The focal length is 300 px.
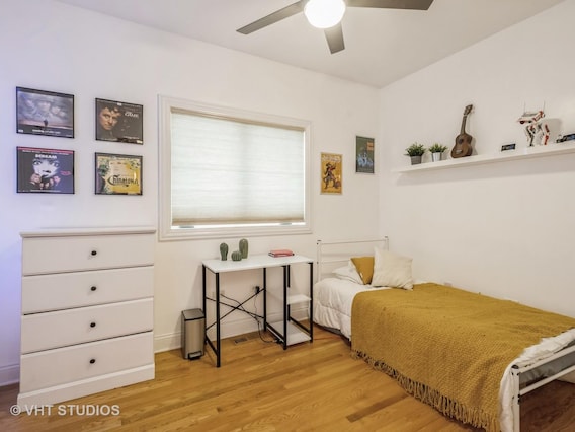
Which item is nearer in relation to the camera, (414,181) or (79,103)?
(79,103)

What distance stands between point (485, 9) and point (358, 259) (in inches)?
91.8

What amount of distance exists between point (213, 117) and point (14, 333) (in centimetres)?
224

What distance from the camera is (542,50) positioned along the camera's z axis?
2.31 metres

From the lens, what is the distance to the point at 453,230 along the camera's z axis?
300 cm

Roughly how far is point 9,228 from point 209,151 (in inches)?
60.9

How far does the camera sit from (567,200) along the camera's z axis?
217cm

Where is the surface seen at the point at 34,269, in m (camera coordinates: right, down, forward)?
(-1.55, 0.33, 1.92)

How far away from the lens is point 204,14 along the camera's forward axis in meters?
2.40

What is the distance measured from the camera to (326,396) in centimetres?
199

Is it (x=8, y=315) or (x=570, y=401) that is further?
(x=8, y=315)

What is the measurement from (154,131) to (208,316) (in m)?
1.72

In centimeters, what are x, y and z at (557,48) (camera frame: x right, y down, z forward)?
(207, -129, 222)

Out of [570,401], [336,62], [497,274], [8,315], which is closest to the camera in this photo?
[570,401]

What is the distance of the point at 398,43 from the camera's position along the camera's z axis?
275cm

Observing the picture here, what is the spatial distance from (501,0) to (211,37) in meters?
2.33

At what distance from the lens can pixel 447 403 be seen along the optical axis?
178cm

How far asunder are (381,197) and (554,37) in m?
2.14

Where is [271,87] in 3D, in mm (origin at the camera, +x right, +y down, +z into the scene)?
(-156, -1320, 3111)

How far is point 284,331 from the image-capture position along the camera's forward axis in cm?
263

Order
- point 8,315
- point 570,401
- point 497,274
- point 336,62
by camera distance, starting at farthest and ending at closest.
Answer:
1. point 336,62
2. point 497,274
3. point 8,315
4. point 570,401

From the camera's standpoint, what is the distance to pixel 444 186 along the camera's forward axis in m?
3.08

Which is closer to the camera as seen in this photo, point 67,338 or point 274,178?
point 67,338
